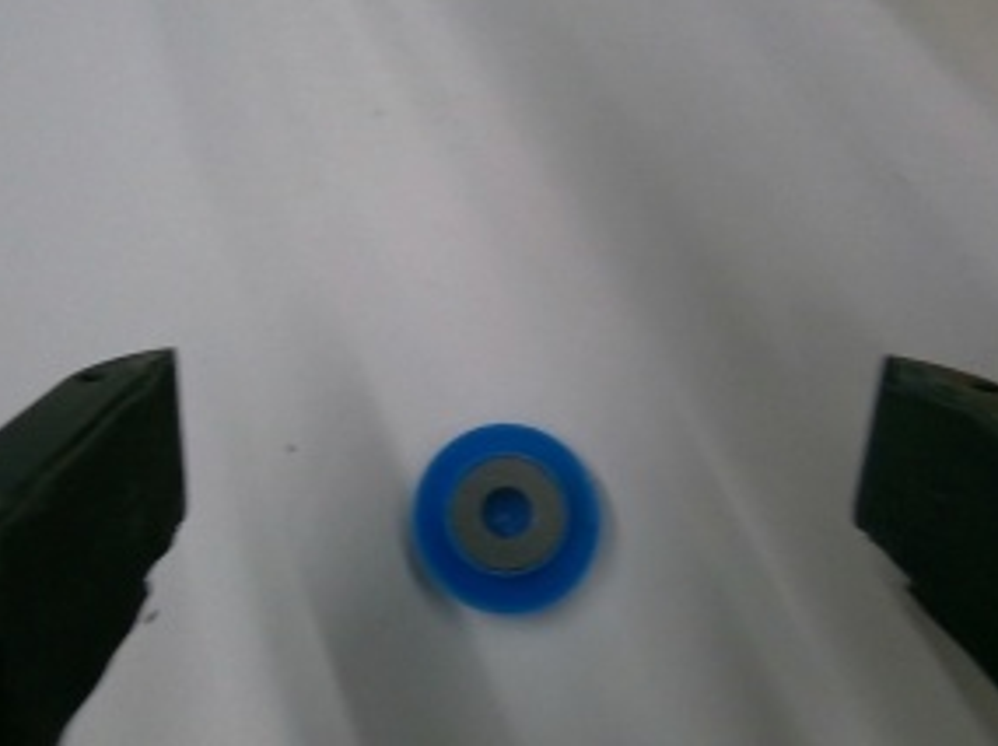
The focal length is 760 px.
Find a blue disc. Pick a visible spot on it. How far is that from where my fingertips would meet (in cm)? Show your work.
Where the fingertips would meet: at (503, 370), depth ≈ 11.2 cm
Blue disc: at (502, 502), depth ≈ 12.1 cm
Forward = object depth − fingertip depth = 12.1 − 11.2 = 0.9 cm
Right of the fingertips ≈ 0.1 cm
Down from the fingertips ≈ 2.2 cm
Straight-line distance = √(forward² + right² + down²) = √(0.9² + 0.1² + 2.2²) = 2.4 cm
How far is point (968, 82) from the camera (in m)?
0.153
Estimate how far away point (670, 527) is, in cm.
12.2
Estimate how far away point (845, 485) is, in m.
0.122
